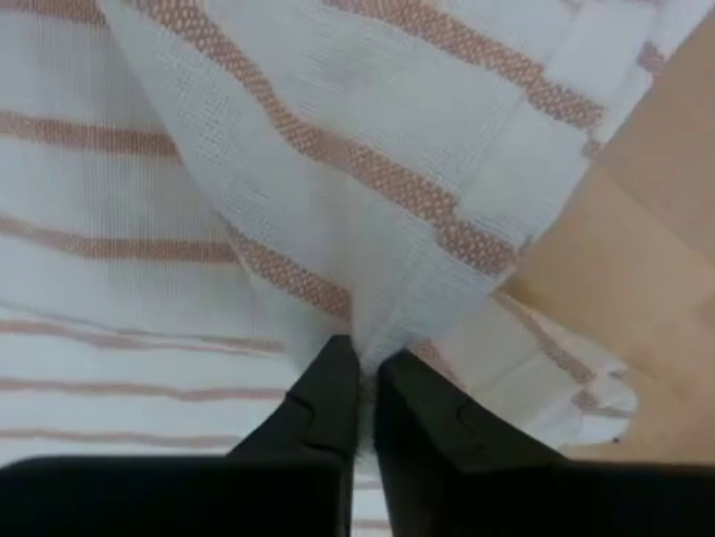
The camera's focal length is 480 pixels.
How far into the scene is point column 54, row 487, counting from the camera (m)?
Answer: 0.033 m
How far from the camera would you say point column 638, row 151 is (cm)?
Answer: 16.1 cm
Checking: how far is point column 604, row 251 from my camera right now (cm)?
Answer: 18.1 cm
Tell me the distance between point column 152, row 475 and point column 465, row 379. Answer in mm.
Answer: 159 mm
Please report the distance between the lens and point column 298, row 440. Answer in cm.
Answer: 6.1 cm
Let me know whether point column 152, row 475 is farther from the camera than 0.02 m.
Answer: yes
